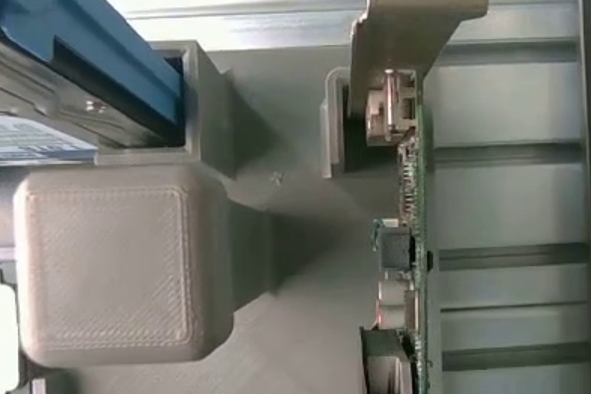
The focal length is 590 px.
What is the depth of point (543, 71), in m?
0.232
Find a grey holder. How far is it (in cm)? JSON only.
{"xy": [113, 266], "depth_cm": 8.7}
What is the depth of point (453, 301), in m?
0.236
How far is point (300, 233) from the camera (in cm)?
22.9
